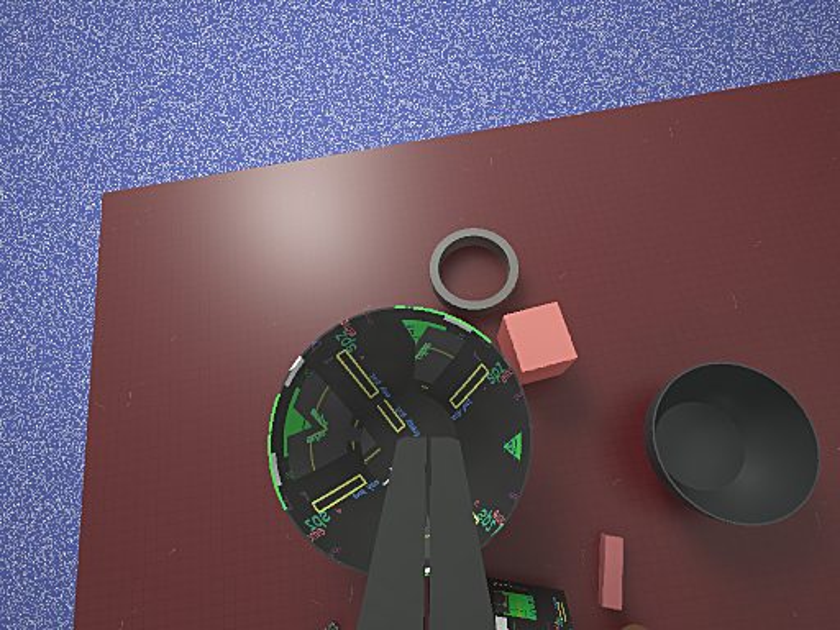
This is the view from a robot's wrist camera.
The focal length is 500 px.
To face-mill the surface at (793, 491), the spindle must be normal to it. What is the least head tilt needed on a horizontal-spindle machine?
7°.

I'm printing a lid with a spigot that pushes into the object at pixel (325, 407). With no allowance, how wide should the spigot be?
0.209 metres.

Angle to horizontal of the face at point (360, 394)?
54°.

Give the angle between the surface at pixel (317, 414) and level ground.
59°.

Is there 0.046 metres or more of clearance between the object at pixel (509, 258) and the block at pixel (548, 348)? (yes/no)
No.

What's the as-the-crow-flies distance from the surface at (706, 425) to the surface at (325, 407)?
0.367 metres.

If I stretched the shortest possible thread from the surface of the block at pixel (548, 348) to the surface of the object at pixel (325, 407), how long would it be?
0.021 metres.

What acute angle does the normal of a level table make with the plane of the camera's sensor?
71°.

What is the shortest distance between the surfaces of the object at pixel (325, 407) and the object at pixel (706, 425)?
0.113 metres.

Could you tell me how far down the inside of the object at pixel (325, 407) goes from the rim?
0.101 metres.

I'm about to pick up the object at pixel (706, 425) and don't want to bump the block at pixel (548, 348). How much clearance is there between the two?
0.076 metres.

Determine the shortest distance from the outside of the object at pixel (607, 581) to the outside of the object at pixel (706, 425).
0.058 metres.

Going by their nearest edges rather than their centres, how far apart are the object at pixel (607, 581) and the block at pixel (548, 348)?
0.151 metres.

